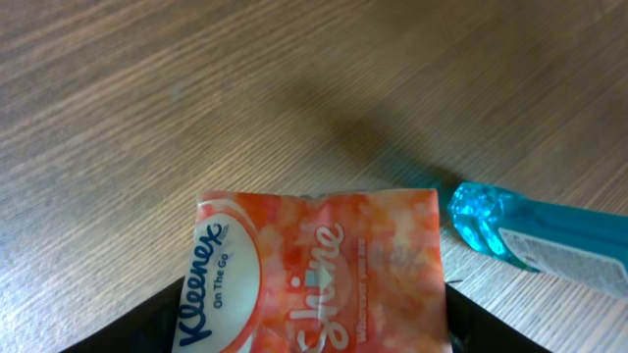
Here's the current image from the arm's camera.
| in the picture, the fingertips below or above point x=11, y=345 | above |
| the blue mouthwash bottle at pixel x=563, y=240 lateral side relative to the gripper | right |
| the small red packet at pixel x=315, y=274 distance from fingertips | 2.2 centimetres |
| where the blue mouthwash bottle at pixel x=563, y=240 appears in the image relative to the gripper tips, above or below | above |
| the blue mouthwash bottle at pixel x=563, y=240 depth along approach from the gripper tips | 5.4 centimetres |
